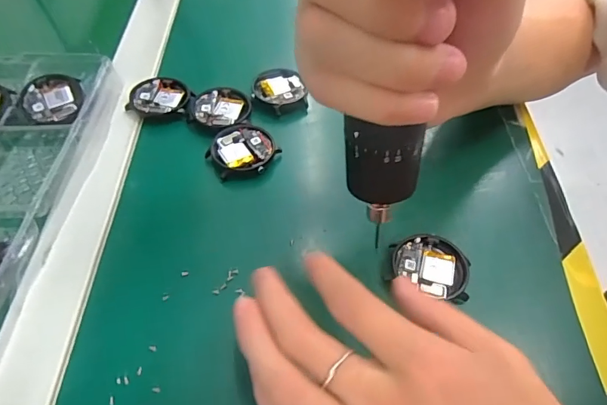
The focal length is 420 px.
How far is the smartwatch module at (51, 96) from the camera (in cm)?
31.4
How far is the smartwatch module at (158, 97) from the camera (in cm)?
32.6
